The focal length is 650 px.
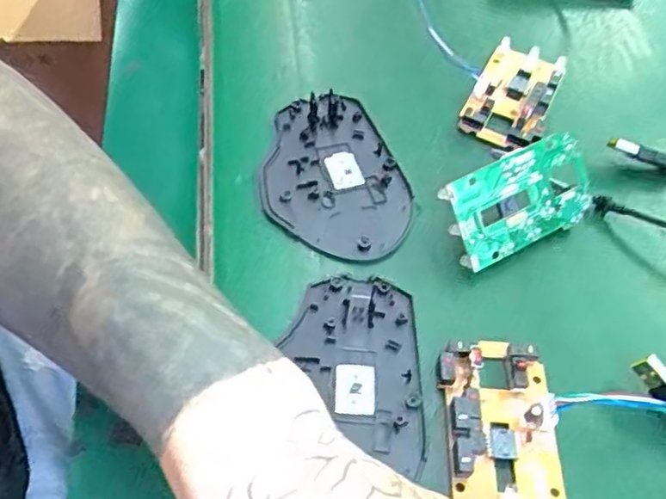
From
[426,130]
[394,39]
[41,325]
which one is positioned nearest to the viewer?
[41,325]

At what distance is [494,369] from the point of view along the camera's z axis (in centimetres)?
28.8

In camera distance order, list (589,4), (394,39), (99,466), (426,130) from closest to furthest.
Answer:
1. (99,466)
2. (426,130)
3. (394,39)
4. (589,4)

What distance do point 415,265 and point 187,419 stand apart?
161 millimetres

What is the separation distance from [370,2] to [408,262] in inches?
8.36

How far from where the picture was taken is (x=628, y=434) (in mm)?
278

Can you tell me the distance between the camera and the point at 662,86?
1.275 feet

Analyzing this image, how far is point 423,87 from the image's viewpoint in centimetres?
37.9

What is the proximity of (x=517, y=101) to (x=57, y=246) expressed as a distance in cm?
27.5

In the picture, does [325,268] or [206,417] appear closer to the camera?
[206,417]

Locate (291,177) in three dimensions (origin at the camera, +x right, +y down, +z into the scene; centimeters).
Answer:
(-2.2, -3.8, 34.3)

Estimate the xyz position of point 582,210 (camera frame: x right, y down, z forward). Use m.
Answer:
(0.128, -0.020, 0.335)

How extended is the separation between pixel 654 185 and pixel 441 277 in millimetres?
149

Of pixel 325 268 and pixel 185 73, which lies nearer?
pixel 325 268

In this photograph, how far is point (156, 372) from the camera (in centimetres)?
19.2

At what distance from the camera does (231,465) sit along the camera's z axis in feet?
0.58

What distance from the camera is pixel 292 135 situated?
0.36 m

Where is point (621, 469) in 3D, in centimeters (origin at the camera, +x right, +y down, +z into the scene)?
(12.3, 9.4, 27.8)

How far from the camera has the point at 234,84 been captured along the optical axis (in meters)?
0.39

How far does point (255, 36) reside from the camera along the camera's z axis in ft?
1.36

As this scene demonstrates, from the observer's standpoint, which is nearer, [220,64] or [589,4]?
[220,64]

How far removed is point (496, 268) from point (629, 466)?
0.10 m

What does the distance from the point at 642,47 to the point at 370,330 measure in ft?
0.90
